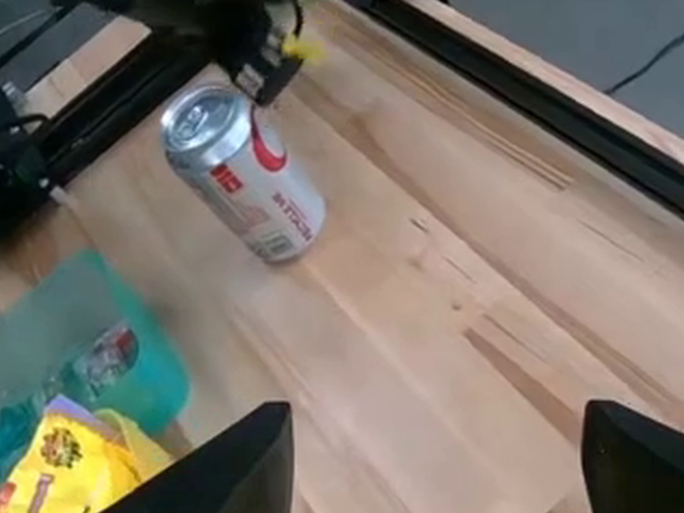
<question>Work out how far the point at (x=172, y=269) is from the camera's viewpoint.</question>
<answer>Close to 22.0 inches.</answer>
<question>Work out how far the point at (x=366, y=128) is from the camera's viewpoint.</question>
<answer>Close to 21.8 inches.</answer>
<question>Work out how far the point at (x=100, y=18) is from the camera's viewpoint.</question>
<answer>Close to 104.5 inches.</answer>
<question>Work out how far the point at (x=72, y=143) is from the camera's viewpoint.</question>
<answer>Close to 27.0 inches.</answer>
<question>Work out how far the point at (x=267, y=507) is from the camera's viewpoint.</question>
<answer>Close to 3.4 inches.</answer>
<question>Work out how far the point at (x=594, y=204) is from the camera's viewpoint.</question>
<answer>Close to 17.1 inches.</answer>
